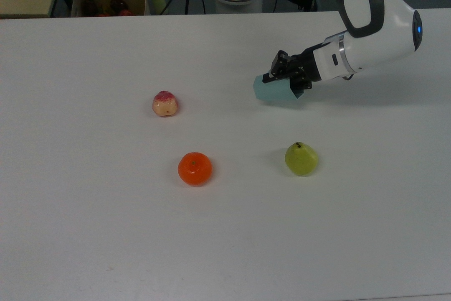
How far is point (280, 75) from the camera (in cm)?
85.1
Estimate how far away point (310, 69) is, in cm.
78.3
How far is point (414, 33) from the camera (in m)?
0.66
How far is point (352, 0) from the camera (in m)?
0.67
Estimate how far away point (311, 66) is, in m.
0.78
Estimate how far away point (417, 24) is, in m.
0.67
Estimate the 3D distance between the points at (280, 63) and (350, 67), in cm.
15.4
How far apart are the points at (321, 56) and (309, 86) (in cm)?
17.2
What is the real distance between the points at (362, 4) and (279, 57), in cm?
20.6
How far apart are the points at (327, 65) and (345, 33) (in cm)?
8.4
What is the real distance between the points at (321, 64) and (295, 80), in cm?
14.3
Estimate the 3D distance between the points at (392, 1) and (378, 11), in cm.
2.8
